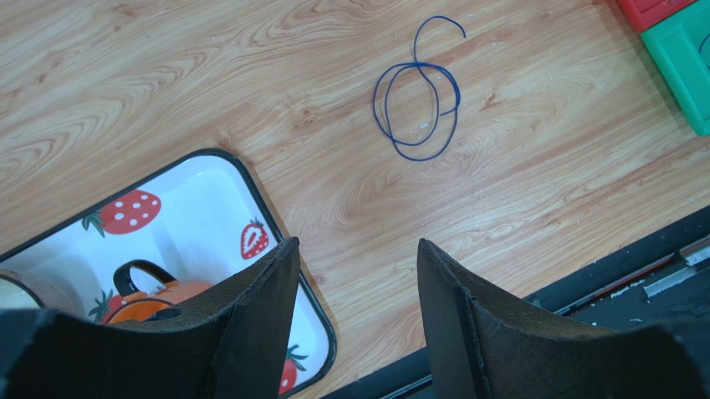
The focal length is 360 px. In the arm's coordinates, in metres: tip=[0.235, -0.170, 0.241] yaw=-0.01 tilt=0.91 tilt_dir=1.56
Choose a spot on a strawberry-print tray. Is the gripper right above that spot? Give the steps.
Strawberry-print tray: at (200, 208)
Going straight down, the gripper lands at: (360, 229)
Error right in the picture: about -0.168 m
Error up in the picture: about 0.021 m
Picture right, in the arm's axes = (cos(yaw), sin(yaw)) = (cos(-0.01), sin(-0.01)) = (1.000, -0.010)
Picture up, in the arm's axes = (-sin(yaw), cos(yaw)) = (0.010, 1.000)
Move = error right * picture right + error up * picture up = -0.168 * (1.000, -0.010) + 0.021 * (0.010, 1.000) = (-0.168, 0.023) m
Target = tip + move = (0.235, -0.170) + (-0.168, 0.023) = (0.067, -0.147) m
Length of the move = sqrt((-0.168)^2 + 0.023^2) = 0.170 m
Lined up (within 0.02 m)? 0.170 >= 0.02, so no
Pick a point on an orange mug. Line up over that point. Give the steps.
Orange mug: at (158, 295)
Going straight down, the gripper lands at: (360, 229)
Error right in the picture: about -0.168 m
Error up in the picture: about -0.055 m
Picture right, in the arm's axes = (cos(yaw), sin(yaw)) = (cos(-0.01), sin(-0.01)) = (1.000, -0.010)
Picture up, in the arm's axes = (-sin(yaw), cos(yaw)) = (0.010, 1.000)
Move = error right * picture right + error up * picture up = -0.168 * (1.000, -0.010) + (-0.055) * (0.010, 1.000) = (-0.169, -0.053) m
Target = tip + move = (0.235, -0.170) + (-0.169, -0.053) = (0.066, -0.223) m
Length of the move = sqrt((-0.169)^2 + (-0.053)^2) = 0.177 m
Lined up before moving (within 0.02 m)? 0.177 >= 0.02, so no
